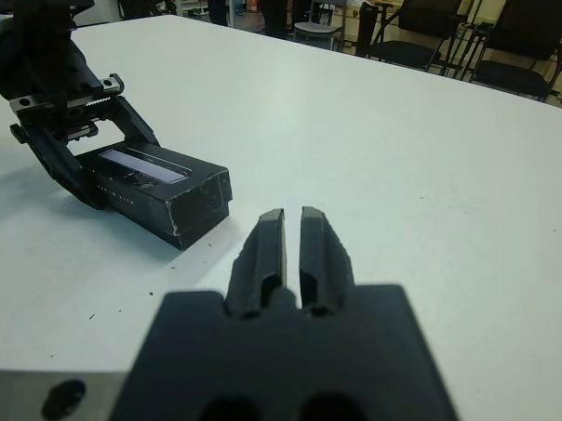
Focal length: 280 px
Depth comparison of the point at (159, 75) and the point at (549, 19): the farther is the point at (549, 19).
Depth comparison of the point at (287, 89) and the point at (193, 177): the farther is the point at (287, 89).
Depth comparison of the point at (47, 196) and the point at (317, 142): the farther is the point at (317, 142).
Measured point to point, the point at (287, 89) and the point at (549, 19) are 209.7cm apart.
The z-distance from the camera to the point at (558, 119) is 39.7cm.
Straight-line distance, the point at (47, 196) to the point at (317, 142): 25.2cm.
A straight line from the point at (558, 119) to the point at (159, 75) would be 61.2cm long.
